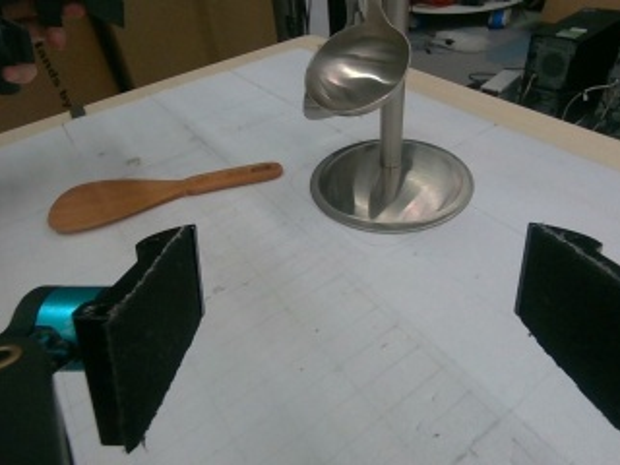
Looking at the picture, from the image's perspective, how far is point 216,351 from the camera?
27.1cm

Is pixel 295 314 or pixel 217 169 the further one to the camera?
pixel 217 169

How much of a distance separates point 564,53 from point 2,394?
5.547 feet

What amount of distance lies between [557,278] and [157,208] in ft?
1.21

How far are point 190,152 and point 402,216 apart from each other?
0.26m

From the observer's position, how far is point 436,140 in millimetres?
436

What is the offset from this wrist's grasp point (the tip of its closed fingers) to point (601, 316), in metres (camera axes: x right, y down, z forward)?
(0.039, 0.008, -0.041)

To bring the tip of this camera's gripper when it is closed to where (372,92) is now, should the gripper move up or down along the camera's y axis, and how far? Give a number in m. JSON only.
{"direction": "up", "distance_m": 0.092}

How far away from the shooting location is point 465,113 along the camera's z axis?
0.47 metres

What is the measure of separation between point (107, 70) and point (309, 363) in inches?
71.18

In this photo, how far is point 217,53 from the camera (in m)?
1.90

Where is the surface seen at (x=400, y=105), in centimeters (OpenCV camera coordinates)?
(7.2, -10.2, 33.6)

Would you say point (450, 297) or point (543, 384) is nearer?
point (543, 384)

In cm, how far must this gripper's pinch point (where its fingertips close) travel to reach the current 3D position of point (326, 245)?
22.3

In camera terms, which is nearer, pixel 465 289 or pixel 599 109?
pixel 465 289

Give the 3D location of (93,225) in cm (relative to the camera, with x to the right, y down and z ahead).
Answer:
(-19.3, -0.6, 37.8)

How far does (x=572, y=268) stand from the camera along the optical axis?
0.08 meters

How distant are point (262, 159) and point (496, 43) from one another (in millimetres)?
2356

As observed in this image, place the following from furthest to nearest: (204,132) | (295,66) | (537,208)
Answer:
1. (295,66)
2. (204,132)
3. (537,208)

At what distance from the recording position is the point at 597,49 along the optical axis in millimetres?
1402

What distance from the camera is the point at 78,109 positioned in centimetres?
63.3

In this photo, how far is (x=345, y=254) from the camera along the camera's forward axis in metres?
0.33

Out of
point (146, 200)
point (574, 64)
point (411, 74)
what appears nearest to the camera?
point (146, 200)

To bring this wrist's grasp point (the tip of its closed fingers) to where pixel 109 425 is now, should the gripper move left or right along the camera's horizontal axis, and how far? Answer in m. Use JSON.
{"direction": "left", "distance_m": 0.043}

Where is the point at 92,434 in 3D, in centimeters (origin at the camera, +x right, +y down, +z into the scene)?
(-12.3, 11.4, 23.8)

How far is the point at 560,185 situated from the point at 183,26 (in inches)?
70.08

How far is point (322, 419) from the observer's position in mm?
231
